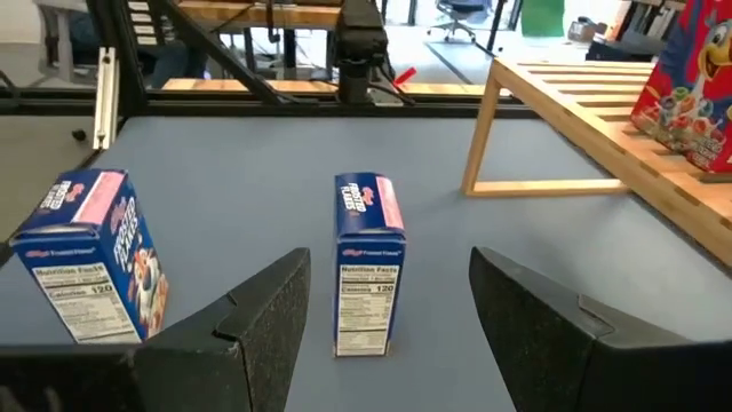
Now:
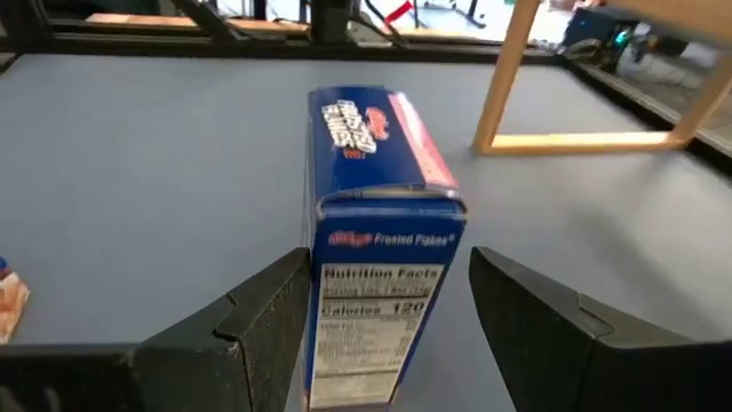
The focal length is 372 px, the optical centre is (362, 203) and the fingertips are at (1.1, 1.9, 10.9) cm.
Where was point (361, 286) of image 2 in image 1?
[360, 276]
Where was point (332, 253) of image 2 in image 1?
[344, 259]
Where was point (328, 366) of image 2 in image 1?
[346, 324]
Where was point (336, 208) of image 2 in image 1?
[346, 238]
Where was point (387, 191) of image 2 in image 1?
[368, 231]
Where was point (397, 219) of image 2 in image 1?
[373, 243]
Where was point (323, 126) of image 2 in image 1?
[341, 198]
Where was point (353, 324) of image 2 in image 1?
[358, 297]
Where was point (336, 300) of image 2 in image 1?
[348, 283]
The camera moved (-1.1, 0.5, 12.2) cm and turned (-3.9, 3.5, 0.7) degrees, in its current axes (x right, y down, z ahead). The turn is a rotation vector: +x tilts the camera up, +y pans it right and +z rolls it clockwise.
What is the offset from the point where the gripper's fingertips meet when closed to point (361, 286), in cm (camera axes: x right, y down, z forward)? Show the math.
In image 1: (360, 276)
Lens distortion: small
Corrected for the turn = (360, 276) rotated by (3.9, -3.5, -0.7) degrees = (338, 250)
Shift in y = 250 - 286 = -36 px
Pixels from centre = 250 - 203 = 47 px
Depth = (focal length * move down - pixels from centre * move ahead) / shift = (372 * 0.5 - 47 * 12.2) / (-36) = (186 - 573.4) / (-36) = -387.4 / (-36) = 10.8 cm
Right of the camera = (x - centre x) * depth / focal length = (361 - 362) * 10.8 / 372 = 0.0 cm
Down from the camera = (y - centre y) * depth / focal length = (286 - 203) * 10.8 / 372 = 2.4 cm
Offset = (right, down, depth) - fingertips = (0.0, 2.4, 10.8) - (1.1, 1.9, 10.9) = (-1.1, 0.5, -0.1) cm
Between the fingers? yes
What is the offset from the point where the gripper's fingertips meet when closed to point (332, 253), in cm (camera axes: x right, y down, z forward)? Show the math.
In image 1: (344, 259)
Lens distortion: small, but there's too little parallax to triangulate reliably
Depth by eye ~ 9.9 cm
Right of the camera = (x - centre x) * depth / focal length = (332 - 362) * 9.9 / 372 = -0.8 cm
Down from the camera = (y - centre y) * depth / focal length = (253 - 203) * 9.9 / 372 = 1.3 cm
Offset = (right, down, depth) - fingertips = (-0.8, 1.3, 9.9) - (1.1, 1.9, 10.9) = (-1.9, -0.6, -1.0) cm
Between the fingers? yes
